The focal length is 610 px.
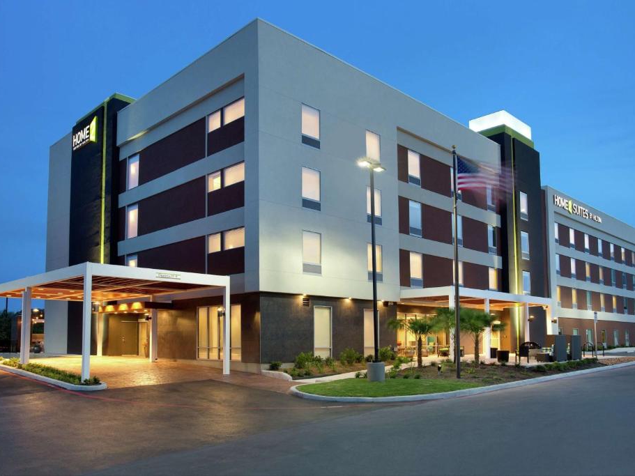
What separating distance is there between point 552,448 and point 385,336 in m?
25.5

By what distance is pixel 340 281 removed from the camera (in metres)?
33.5

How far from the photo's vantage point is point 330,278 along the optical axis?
32962mm

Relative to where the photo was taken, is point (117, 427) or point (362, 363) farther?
point (362, 363)

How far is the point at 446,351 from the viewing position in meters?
37.5

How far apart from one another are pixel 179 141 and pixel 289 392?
762 inches

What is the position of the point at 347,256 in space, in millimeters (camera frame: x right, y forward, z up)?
(1679, 34198, -1053)

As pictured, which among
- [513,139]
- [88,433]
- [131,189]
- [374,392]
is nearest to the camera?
[88,433]

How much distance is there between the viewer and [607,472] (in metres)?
9.39

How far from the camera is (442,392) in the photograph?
20629mm

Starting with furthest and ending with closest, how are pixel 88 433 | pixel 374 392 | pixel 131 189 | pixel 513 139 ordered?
1. pixel 513 139
2. pixel 131 189
3. pixel 374 392
4. pixel 88 433

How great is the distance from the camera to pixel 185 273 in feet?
87.9

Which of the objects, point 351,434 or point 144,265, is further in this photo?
point 144,265

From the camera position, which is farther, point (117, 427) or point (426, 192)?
point (426, 192)

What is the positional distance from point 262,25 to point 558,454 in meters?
25.4

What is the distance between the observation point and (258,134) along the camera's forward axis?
2989 centimetres

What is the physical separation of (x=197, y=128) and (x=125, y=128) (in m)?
8.45

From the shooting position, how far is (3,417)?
1636 cm

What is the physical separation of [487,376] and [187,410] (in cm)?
1338

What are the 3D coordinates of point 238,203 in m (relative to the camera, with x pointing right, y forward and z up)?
(-4.06, 31.31, 1.74)

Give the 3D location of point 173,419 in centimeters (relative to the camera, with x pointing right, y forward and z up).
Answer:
(-381, 1623, -479)

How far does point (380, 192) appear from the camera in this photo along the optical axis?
3689 centimetres

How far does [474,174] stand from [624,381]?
409 inches
